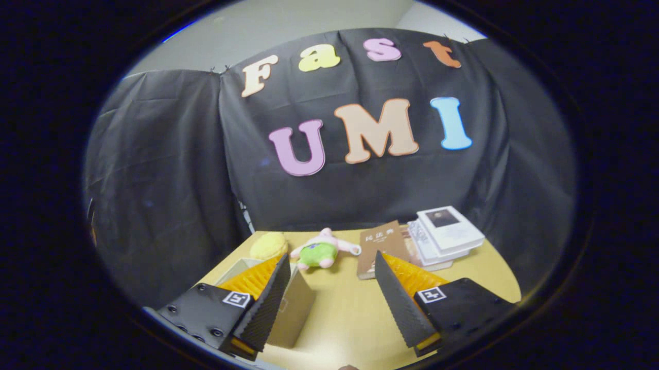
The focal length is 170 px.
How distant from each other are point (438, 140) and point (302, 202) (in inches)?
32.12

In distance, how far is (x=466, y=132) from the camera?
594 millimetres

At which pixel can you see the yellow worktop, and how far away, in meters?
(344, 313), 0.337 meters

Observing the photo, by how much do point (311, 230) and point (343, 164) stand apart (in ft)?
1.595

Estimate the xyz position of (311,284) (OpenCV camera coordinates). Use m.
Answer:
(-0.074, 0.351, 0.470)

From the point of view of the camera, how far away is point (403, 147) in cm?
72.4

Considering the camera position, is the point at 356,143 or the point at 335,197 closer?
the point at 356,143

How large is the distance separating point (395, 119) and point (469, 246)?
673 millimetres

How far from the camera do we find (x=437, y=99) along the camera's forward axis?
0.585 meters

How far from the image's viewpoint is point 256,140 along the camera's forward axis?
34.02 inches

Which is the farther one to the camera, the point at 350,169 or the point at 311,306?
the point at 350,169

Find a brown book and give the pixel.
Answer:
(380, 246)

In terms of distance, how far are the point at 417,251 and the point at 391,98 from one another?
0.752m

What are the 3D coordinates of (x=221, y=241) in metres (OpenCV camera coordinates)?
(-0.651, 0.331, 0.785)

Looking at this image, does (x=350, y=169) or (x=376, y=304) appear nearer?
(x=376, y=304)

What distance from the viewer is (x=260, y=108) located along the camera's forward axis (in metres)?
0.791

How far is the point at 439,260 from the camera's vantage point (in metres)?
0.391

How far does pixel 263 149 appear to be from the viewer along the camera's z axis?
88.0cm

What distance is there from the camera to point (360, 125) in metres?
0.734
